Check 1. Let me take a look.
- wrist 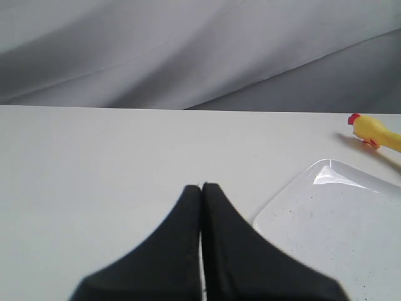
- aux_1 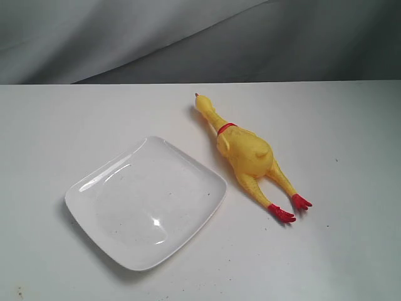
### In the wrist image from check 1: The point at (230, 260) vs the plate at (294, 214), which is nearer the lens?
The point at (230, 260)

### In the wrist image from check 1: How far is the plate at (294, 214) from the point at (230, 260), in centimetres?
About 36.6 centimetres

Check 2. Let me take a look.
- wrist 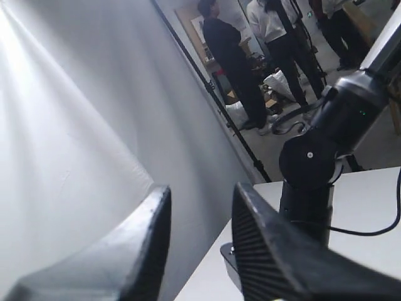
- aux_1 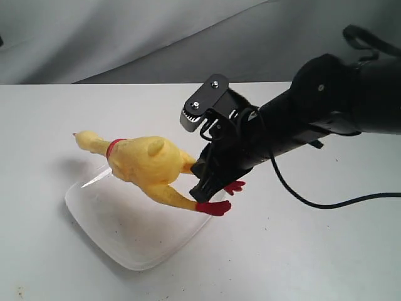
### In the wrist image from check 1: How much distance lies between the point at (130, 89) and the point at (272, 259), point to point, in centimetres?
About 84.0 centimetres

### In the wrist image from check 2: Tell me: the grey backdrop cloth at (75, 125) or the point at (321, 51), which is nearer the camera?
The grey backdrop cloth at (75, 125)

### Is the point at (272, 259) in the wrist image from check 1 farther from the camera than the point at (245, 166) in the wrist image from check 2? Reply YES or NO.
NO

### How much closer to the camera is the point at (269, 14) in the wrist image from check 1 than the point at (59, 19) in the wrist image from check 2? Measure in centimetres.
13.2 centimetres

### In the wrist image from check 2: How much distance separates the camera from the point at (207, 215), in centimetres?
About 102.8 centimetres

